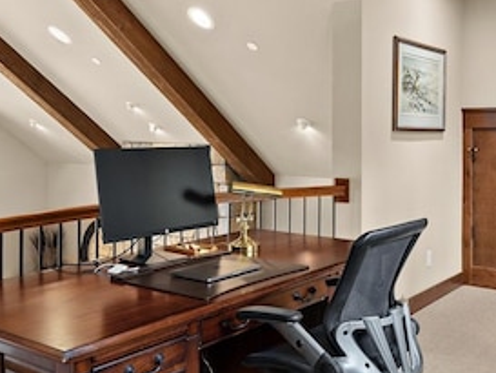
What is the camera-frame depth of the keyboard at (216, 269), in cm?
283.8
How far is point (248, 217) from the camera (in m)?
3.374
